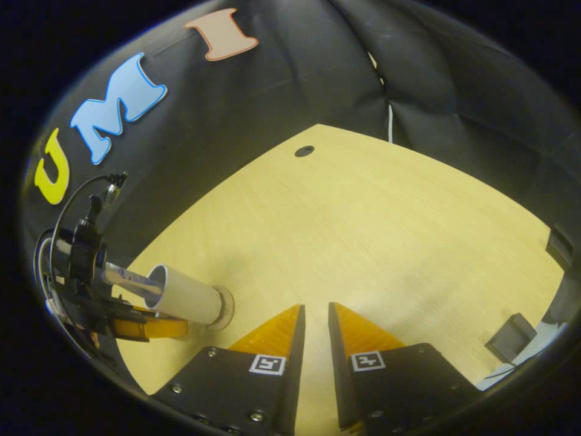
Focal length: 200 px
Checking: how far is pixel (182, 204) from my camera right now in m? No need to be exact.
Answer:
0.60 m
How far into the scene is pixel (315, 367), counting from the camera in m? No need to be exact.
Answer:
0.16 m
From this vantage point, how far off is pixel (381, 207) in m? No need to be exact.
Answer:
0.28 m
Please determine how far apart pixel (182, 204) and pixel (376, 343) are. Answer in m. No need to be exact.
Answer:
0.67 m
